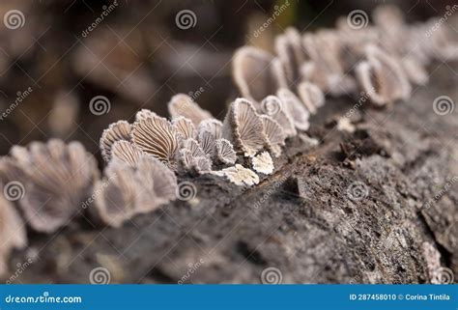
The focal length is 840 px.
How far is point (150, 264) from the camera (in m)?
0.163
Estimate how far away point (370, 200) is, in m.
0.203
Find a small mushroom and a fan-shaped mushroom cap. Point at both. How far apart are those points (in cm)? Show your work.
Small mushroom: at (133, 189), depth: about 16.6 cm
Fan-shaped mushroom cap: at (53, 182), depth: about 17.0 cm
Gap in the image plane: about 1.7 cm
Depth gap = 17.0 - 16.6 = 0.4 cm
Distance = sqrt(gap in the image plane^2 + depth gap^2) = sqrt(1.7^2 + 0.4^2) = 1.7 cm
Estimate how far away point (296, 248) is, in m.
0.172
